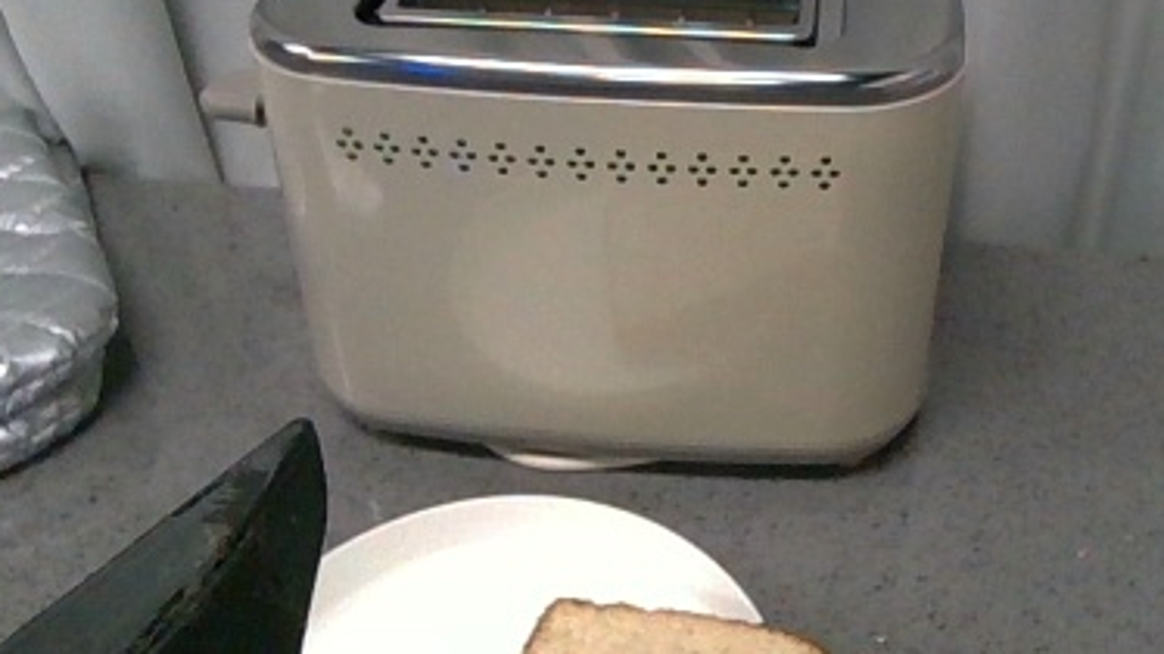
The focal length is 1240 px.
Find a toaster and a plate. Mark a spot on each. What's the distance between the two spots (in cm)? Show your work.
Toaster: pixel (620, 160), depth ≈ 40.9 cm
Plate: pixel (427, 605), depth ≈ 43.5 cm
Gap across the image ≈ 17.1 cm
Depth gap = 43.5 − 40.9 = 2.6 cm
Straight-line distance = √(gap across the image² + depth gap²) = √(17.1² + 2.6²) = 17.3 cm
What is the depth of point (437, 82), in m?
0.401
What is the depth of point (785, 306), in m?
0.436
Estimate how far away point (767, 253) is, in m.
0.424
